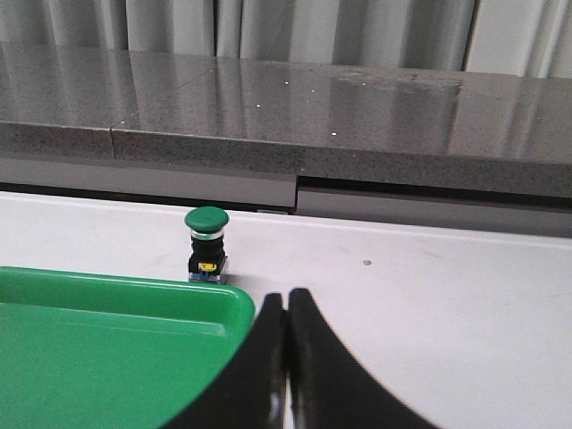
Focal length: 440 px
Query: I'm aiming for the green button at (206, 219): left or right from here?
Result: left
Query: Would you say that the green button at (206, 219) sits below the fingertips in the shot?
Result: no
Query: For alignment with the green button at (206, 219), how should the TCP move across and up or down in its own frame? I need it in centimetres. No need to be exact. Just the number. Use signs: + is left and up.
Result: [+7, -8]
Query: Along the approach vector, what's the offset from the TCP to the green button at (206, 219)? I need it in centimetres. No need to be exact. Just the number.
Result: 25
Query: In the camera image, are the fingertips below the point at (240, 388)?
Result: no
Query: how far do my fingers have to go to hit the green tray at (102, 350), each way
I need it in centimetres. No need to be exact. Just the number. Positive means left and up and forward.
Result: [+14, -15, +18]
